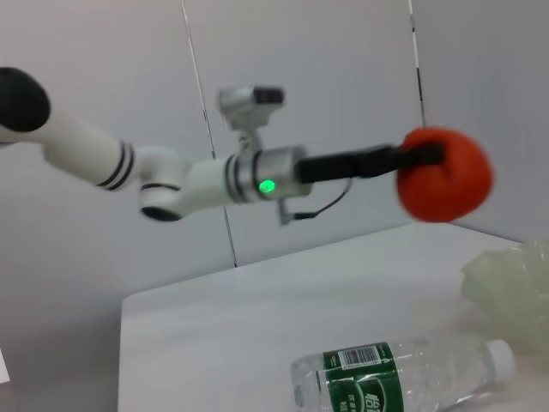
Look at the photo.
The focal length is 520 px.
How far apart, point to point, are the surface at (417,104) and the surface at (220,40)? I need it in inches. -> 14.9 in
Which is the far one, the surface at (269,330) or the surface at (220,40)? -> the surface at (220,40)
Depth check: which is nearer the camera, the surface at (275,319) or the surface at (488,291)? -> the surface at (488,291)
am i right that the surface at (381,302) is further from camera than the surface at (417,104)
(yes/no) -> no
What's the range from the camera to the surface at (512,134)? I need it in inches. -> 29.8 in
